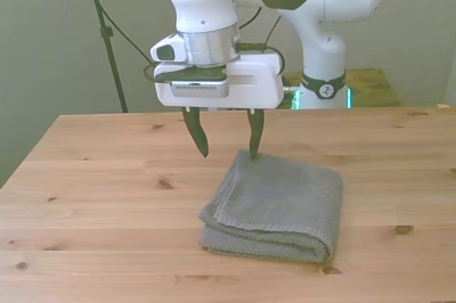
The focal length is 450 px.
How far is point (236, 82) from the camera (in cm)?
65.8
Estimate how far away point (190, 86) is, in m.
0.684
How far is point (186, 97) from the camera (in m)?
0.697
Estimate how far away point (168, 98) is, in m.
0.708
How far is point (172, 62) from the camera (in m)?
0.662
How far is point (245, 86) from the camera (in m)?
0.656
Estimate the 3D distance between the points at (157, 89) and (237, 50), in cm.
14.8
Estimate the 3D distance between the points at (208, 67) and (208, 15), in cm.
7.9
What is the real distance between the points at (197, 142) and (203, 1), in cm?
24.7
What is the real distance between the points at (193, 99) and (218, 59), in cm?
9.6
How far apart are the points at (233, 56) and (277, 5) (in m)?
0.094
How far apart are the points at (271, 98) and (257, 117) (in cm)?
5.7
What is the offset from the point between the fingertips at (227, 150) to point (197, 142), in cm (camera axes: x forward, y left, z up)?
-0.5, 4.9, 1.3
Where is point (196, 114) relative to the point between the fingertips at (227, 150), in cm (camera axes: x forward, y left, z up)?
-3.1, 4.7, 5.9
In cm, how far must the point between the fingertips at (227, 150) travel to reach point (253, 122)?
8.6
